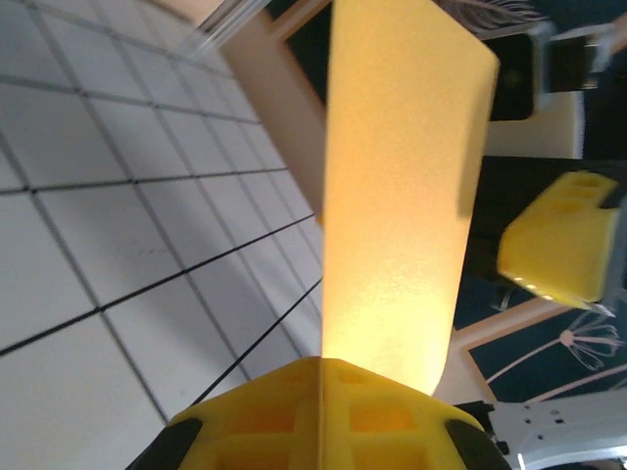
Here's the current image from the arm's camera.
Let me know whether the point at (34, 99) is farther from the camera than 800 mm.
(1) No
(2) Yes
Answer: (1) No
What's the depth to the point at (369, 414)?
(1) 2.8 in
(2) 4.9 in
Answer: (1) 2.8 in
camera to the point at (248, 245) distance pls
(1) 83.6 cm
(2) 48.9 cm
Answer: (2) 48.9 cm
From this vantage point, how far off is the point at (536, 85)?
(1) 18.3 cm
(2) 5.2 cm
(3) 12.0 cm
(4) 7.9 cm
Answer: (1) 18.3 cm
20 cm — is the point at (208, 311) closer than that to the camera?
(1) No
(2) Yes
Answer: (1) No
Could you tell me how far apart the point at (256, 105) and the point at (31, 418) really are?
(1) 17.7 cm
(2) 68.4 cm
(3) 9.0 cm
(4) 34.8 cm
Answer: (2) 68.4 cm
